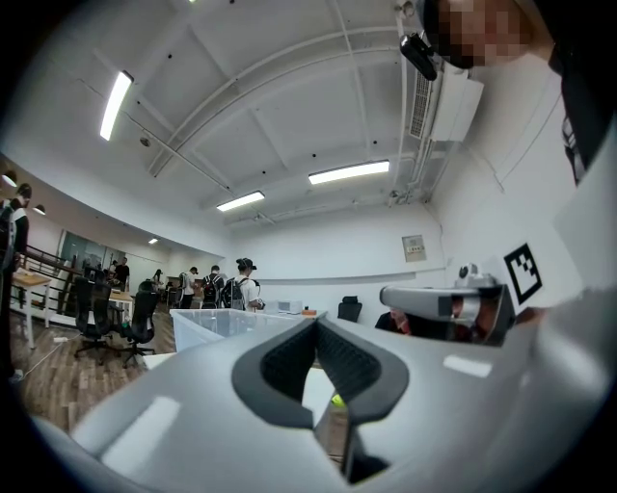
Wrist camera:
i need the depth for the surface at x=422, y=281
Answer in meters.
2.358 m
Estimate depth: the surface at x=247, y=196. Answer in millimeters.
2407 mm
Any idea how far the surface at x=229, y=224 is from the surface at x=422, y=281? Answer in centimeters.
509.3 cm
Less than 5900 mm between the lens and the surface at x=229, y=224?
yes
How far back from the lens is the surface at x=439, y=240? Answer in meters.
2.391 m
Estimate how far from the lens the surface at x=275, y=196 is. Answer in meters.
3.193 m
